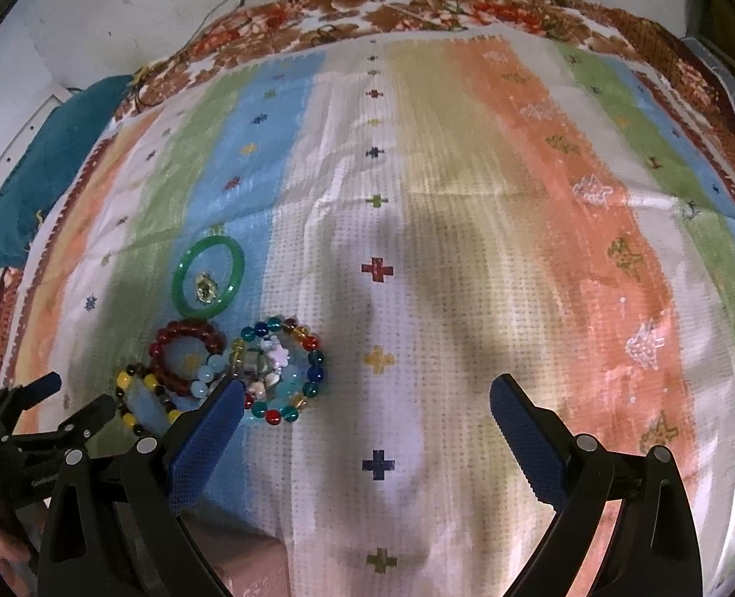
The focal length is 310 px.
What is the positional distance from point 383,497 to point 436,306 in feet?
0.371

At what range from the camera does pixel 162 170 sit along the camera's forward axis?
0.315 m

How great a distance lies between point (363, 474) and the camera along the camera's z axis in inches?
5.63

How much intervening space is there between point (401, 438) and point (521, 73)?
0.452m

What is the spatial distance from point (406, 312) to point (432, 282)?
0.084 feet

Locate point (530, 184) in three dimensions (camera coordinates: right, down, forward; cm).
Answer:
(12.8, -9.0, 20.6)

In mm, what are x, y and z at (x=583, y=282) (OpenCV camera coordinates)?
(144, -11, 169)

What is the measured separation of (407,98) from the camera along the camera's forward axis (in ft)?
0.917

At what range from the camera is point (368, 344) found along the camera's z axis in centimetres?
17.5

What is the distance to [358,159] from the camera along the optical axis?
244mm

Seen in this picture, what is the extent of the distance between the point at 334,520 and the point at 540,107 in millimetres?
422

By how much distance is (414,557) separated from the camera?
114 millimetres

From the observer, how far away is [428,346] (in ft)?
0.562

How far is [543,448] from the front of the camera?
6.9 centimetres

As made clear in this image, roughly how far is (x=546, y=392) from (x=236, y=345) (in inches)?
7.41

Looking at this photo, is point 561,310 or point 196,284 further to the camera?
point 196,284

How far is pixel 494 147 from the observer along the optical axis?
22.8 cm

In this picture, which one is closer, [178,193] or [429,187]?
[429,187]

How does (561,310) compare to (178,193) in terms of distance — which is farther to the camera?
(178,193)

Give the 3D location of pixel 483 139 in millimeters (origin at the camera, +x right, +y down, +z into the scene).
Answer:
(103, -142, 235)

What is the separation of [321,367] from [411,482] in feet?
0.269

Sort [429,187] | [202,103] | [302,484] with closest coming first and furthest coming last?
[302,484] → [429,187] → [202,103]

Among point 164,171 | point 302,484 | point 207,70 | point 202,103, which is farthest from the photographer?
point 207,70
